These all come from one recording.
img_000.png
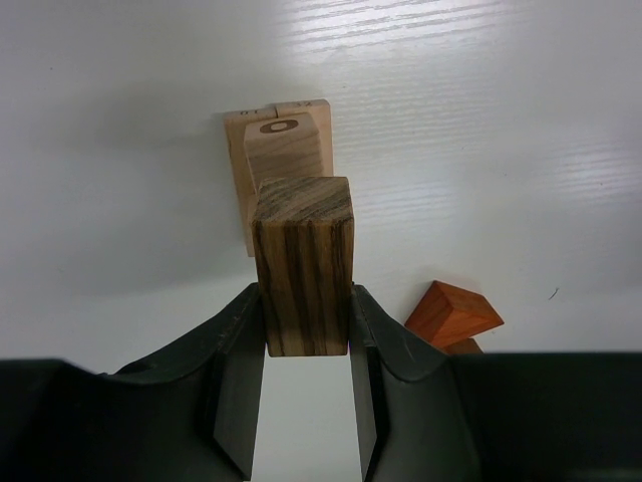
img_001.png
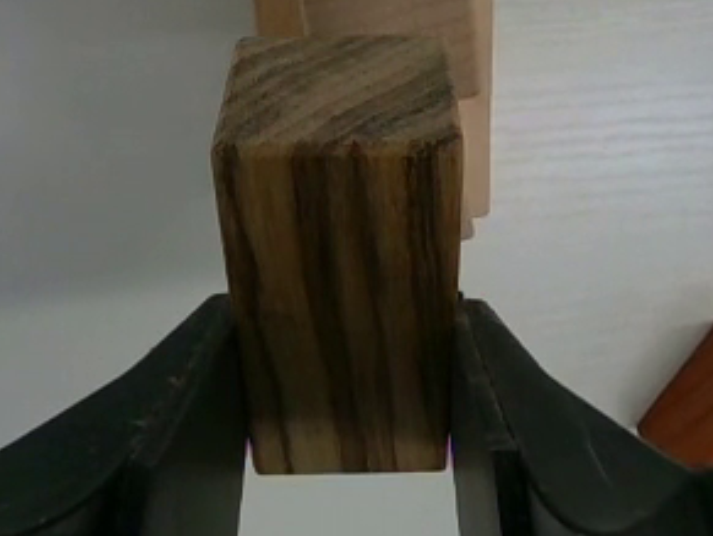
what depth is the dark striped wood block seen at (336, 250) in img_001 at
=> 124 millimeters.
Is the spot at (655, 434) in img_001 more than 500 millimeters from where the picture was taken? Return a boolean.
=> False
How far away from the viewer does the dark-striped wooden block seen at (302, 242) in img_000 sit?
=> 116 millimeters.
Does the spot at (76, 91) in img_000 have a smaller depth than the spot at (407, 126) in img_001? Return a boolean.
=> False
